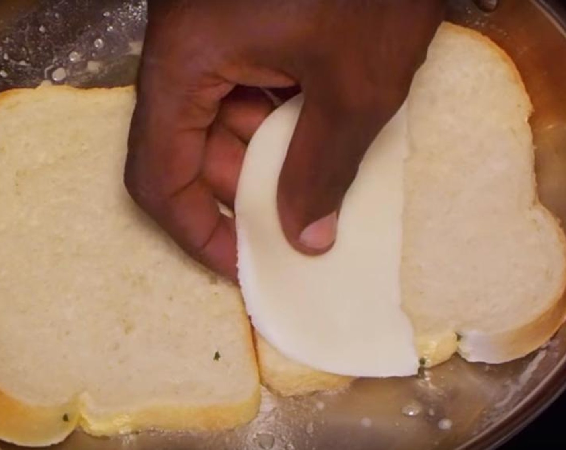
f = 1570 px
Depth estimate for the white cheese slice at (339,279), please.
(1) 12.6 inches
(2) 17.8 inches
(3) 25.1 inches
(3)
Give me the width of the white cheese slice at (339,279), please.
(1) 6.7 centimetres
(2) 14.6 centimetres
(1)
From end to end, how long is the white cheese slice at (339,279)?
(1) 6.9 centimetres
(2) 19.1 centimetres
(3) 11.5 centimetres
(3)
